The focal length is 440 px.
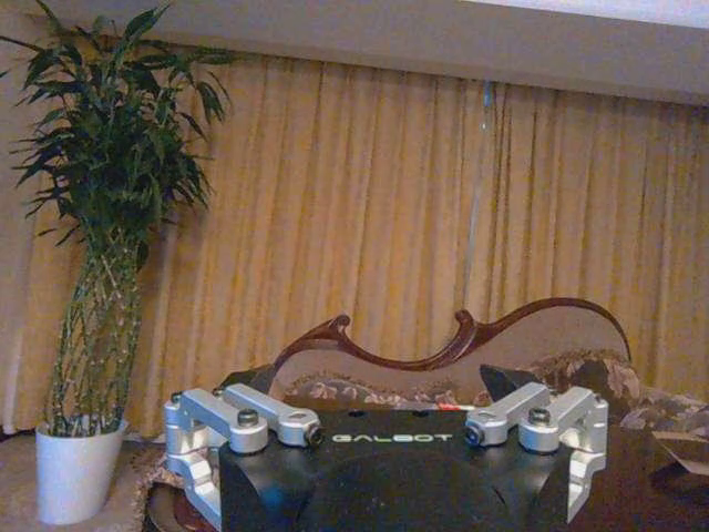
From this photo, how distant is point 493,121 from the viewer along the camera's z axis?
2594 millimetres

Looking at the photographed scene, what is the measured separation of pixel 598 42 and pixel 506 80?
21.92 inches

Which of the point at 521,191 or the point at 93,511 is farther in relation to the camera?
the point at 521,191

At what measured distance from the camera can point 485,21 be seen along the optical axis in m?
1.93

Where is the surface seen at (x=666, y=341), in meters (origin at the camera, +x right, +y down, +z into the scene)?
(1.831, 0.416, 2.552)

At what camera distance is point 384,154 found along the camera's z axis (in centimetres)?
254.3

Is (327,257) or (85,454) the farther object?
(327,257)

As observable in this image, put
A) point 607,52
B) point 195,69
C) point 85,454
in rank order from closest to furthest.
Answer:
point 85,454, point 607,52, point 195,69

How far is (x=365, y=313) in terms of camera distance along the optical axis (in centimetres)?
251.0

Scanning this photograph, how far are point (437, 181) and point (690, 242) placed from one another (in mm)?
1588

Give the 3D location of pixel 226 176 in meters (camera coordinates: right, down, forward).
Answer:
(-0.746, -0.546, 2.510)

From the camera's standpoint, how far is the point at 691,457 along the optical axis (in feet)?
2.15

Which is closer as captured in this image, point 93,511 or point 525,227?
point 93,511

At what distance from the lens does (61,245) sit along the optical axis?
7.889ft

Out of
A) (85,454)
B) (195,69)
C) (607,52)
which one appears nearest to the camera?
(85,454)

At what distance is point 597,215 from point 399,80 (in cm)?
143.2

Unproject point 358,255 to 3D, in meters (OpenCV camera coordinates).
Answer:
(0.013, -0.092, 2.512)

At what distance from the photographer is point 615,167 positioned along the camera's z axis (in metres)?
2.62

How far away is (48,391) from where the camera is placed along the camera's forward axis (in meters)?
2.33

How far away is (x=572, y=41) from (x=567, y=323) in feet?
4.30

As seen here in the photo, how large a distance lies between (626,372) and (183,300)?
2.20 m

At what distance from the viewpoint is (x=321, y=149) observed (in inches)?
99.71

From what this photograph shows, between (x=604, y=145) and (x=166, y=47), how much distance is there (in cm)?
263.1
